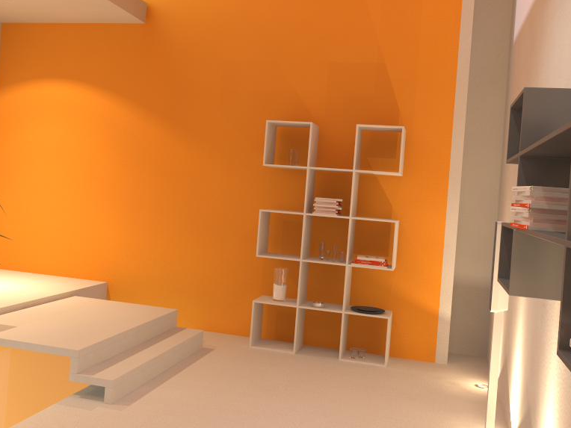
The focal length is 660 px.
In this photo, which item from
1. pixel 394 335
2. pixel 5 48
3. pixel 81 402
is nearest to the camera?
pixel 81 402

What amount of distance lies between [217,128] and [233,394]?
2735 mm

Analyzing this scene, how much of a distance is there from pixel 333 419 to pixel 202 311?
2.45 meters

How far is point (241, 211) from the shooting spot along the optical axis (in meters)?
6.26

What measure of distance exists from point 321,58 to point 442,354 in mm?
2838

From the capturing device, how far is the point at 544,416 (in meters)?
3.11

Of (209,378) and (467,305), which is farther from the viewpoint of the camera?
(467,305)

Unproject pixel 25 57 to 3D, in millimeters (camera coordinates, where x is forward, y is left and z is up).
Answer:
(6740, 2725, 1641)

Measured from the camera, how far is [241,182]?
6.25 meters

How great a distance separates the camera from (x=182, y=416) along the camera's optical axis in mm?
3978

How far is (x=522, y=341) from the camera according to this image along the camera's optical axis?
3.95 metres

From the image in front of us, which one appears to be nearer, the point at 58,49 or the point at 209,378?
the point at 209,378

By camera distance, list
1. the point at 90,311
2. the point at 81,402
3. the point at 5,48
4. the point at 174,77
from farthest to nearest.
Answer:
the point at 5,48 > the point at 174,77 > the point at 90,311 > the point at 81,402

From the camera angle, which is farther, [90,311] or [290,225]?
[290,225]

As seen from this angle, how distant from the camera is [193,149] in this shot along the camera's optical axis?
6.35 m

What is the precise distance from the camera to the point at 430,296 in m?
5.90

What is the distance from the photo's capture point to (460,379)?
5.43m

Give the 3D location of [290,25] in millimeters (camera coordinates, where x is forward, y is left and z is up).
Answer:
(6125, -45, 1754)

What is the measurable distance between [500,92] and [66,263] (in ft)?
14.9

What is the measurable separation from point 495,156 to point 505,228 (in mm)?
3409

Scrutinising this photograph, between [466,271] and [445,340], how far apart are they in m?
0.77

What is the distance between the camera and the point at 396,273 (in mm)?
5953

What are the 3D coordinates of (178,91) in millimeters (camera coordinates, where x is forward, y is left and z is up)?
(6373, 1038, 1194)
